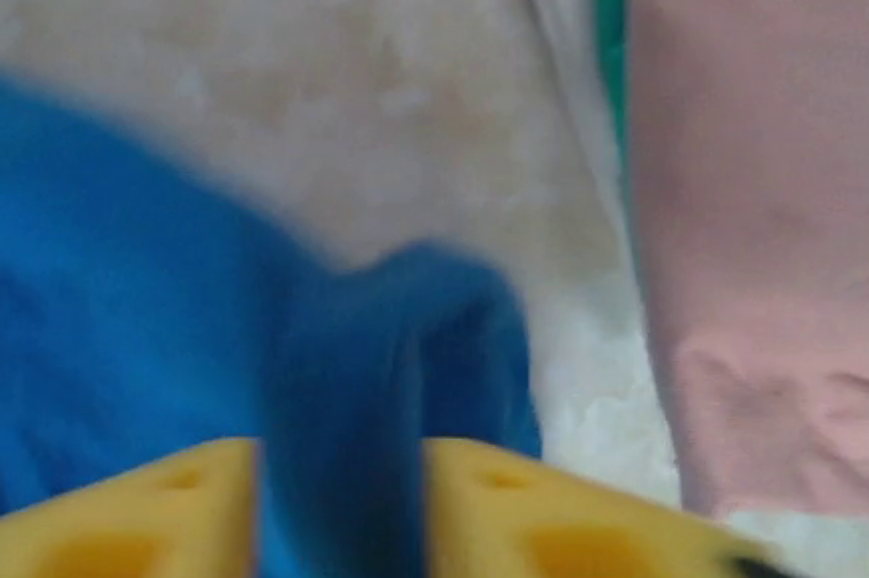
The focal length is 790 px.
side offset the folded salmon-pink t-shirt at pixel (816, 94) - 12 cm right
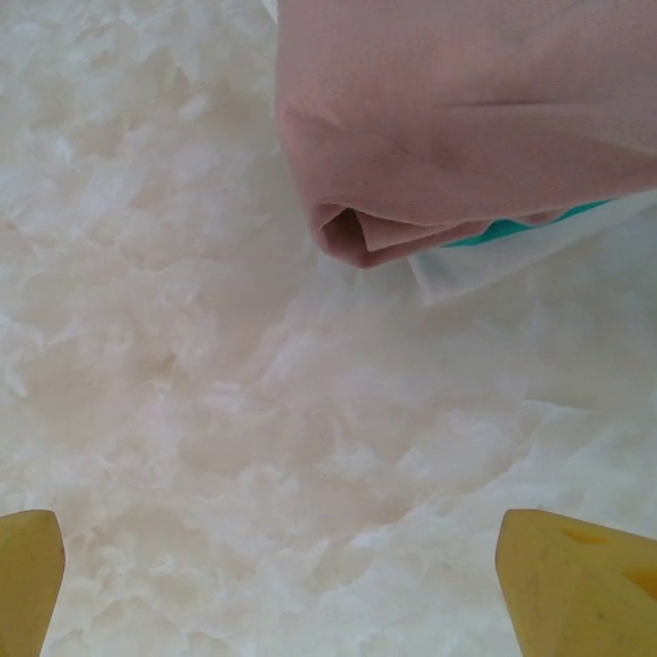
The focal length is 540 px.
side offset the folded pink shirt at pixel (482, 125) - 5 cm right
